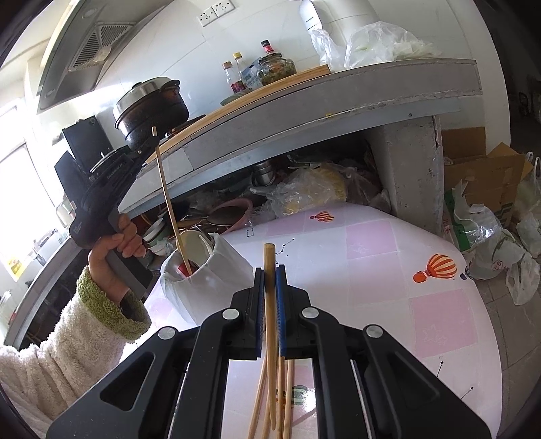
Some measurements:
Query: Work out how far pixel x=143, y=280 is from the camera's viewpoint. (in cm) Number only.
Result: 23.0
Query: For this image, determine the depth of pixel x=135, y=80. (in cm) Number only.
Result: 77.6
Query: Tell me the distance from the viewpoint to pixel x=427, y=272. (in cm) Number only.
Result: 25.2
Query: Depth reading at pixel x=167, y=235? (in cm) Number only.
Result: 90.7
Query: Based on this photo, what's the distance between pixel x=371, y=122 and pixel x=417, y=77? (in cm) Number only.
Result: 12.9
